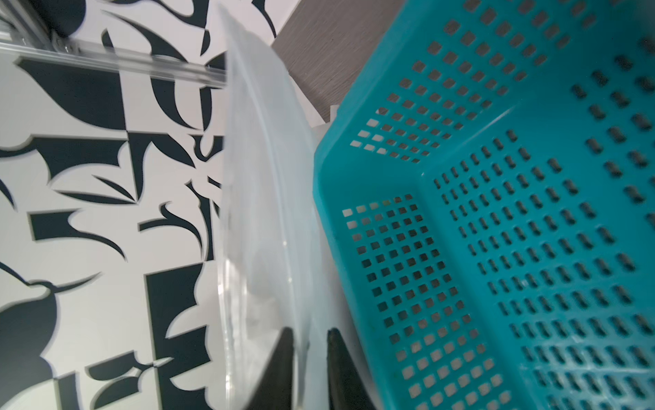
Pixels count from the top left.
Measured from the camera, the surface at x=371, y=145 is 19 cm away.
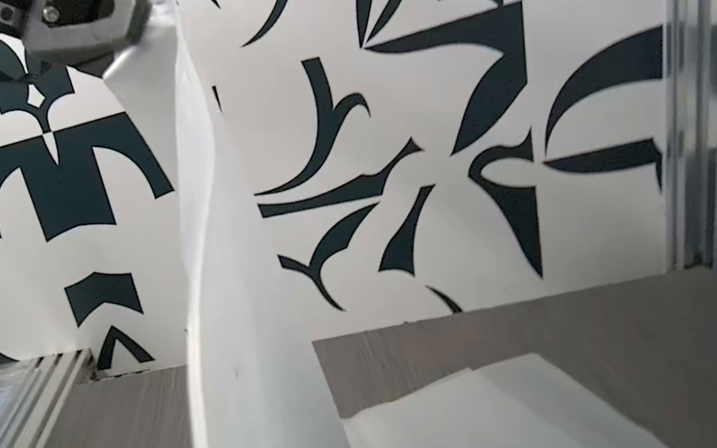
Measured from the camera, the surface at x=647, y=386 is 55 cm away.
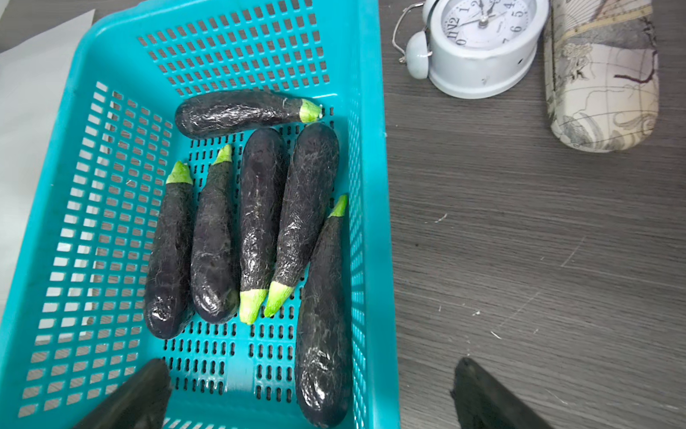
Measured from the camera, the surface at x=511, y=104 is 26 cm away.
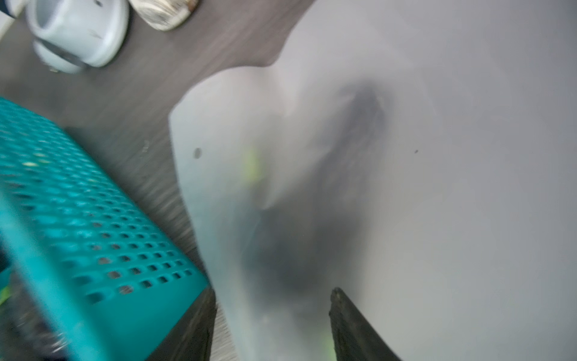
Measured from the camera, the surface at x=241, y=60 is 17 cm away.
